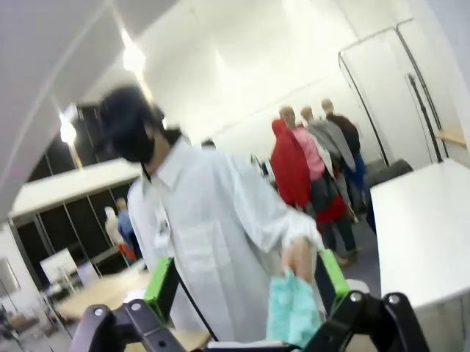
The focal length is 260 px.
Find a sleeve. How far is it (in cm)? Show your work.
Position in the image: (273, 224)
Opposite edges: (247, 233), (278, 196)
Size in pixels = √((278 - 247)² + (233 - 196)²) = 48 px
Physical size ≈ 12.8 cm
Distance from the camera = focal length × physical size / size in pixels = 260 × 12.8 / 48 = 69.3 cm
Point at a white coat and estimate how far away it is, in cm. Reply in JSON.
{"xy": [230, 223], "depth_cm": 69.5}
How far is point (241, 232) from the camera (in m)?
0.70
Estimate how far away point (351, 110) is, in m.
4.50
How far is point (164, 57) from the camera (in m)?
5.35
